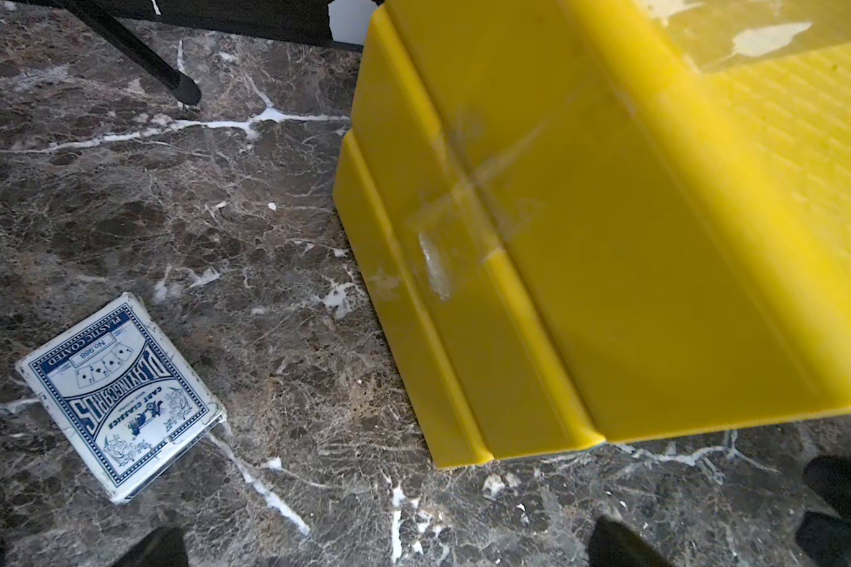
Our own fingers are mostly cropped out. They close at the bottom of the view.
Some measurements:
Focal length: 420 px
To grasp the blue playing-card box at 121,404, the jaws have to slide left.
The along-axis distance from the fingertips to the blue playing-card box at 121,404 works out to 118 mm.
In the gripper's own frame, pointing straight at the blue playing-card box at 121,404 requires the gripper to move down.
